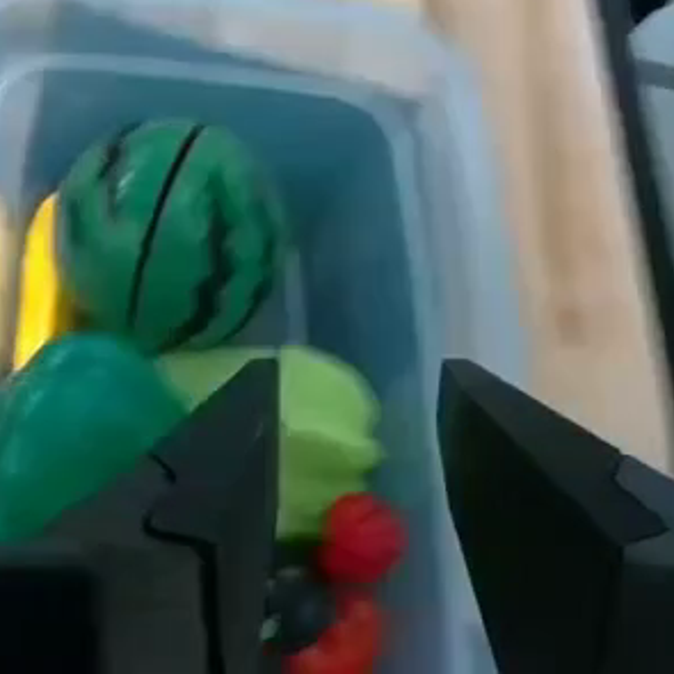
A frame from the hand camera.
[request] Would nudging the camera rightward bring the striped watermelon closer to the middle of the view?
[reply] no
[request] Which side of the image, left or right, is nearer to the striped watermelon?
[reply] left
